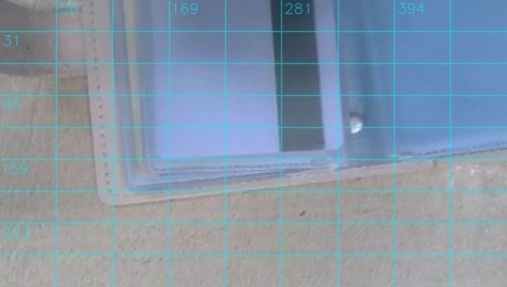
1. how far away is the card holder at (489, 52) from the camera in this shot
Roughly 17.6 cm.
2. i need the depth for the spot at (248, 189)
Roughly 18.7 cm.
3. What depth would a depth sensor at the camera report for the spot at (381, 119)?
Roughly 17.8 cm.
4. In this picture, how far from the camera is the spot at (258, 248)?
Roughly 18.6 cm.
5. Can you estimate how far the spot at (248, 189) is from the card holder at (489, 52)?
Roughly 8.3 cm.
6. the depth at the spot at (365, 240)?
Roughly 18.4 cm.
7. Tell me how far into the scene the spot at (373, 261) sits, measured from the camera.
Roughly 18.4 cm.
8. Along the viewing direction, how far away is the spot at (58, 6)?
Roughly 19.1 cm.
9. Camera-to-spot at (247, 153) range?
Roughly 17.6 cm.
